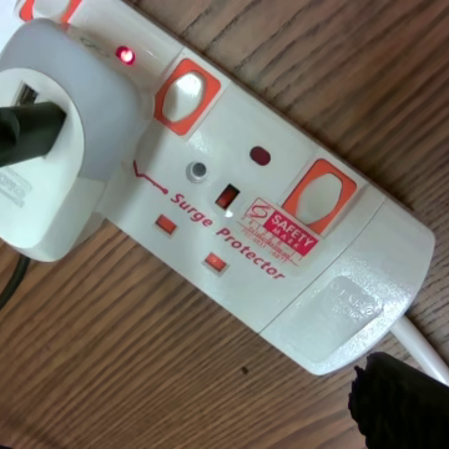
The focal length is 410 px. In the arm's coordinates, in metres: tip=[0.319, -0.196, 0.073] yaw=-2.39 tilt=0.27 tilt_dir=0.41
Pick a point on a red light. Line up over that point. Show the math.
Red light: at (125, 54)
Going straight down, the gripper lands at: (207, 270)
Offset right in the picture ≈ -0.029 m
Offset up in the picture ≈ 0.073 m
Picture right, in the arm's axes = (cos(yaw), sin(yaw)) = (cos(-2.39), sin(-2.39)) = (-0.731, -0.683)
Picture up, in the arm's axes = (-sin(yaw), cos(yaw)) = (0.683, -0.731)
Move = offset right · picture right + offset up · picture up = -0.029 · (-0.731, -0.683) + 0.073 · (0.683, -0.731) = (0.071, -0.034) m
Goal = tip + move = (0.319, -0.196) + (0.071, -0.034) = (0.390, -0.230) m
Length of the move = √(0.071² + (-0.034)²) = 0.079 m
Lined up before moving (within 0.02 m)? 0.079 ≥ 0.02, so no
